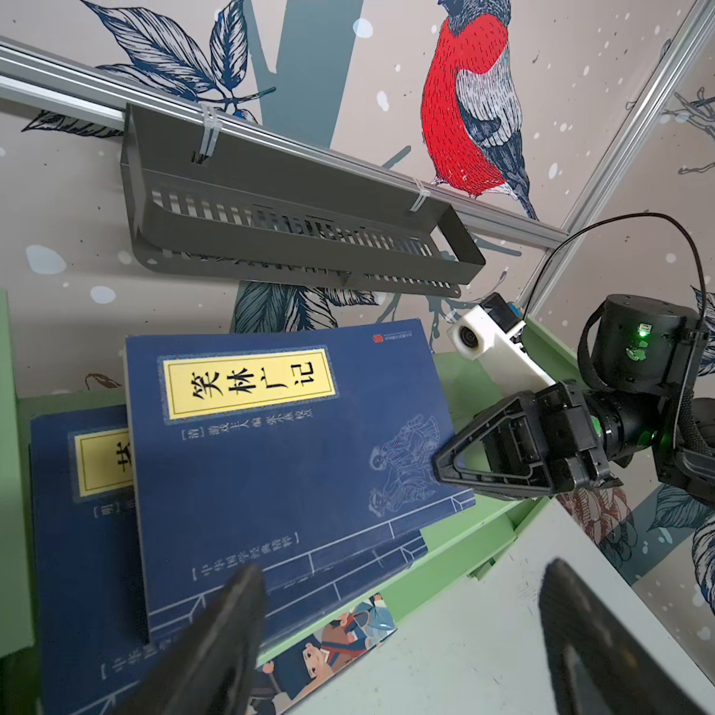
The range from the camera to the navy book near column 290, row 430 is 22.7 cm.
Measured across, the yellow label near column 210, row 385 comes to 2.9 cm.
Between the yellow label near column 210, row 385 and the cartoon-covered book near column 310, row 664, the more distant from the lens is the cartoon-covered book.
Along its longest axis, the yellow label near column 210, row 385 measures 9.1 cm.
